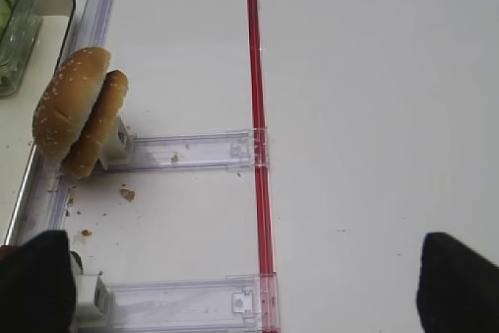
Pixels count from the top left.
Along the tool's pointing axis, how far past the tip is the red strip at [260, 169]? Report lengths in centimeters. 24.5 cm
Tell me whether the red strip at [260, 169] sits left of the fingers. No
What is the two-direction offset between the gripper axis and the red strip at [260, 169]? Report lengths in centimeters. Right: 1.2 cm, down: 9.1 cm
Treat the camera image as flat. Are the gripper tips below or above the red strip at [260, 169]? Below
